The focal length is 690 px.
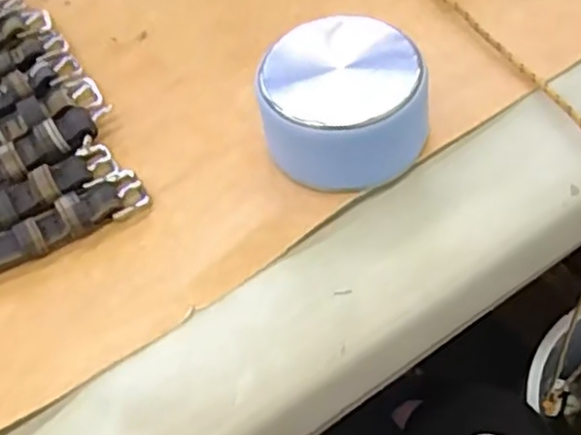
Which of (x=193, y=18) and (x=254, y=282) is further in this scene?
(x=193, y=18)

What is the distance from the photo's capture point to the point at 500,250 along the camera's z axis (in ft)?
0.934

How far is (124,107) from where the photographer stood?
1.144ft

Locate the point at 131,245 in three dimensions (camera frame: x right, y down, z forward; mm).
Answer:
(-69, 12, 311)

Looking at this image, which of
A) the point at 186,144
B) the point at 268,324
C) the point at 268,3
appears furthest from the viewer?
the point at 268,3

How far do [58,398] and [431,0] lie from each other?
254mm

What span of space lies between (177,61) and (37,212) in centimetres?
10.2

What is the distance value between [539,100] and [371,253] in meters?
0.110

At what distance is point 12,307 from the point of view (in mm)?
300

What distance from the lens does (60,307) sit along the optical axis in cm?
30.0

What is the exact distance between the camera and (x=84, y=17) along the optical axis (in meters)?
0.384

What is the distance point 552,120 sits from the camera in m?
0.305

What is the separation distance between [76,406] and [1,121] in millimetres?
148

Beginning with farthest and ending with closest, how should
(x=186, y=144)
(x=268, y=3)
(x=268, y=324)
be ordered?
(x=268, y=3)
(x=186, y=144)
(x=268, y=324)

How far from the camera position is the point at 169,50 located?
364 millimetres

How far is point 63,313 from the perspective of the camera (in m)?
0.298

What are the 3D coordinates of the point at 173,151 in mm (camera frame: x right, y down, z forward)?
(-54, -31, 330)

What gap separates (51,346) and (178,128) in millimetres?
113

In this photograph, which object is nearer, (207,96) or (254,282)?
(254,282)

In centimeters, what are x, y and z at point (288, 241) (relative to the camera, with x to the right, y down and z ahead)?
(-0.1, 1.0, 29.5)

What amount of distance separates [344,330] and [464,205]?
7.5 cm

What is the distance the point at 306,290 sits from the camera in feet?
0.932

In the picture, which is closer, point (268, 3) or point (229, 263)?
point (229, 263)
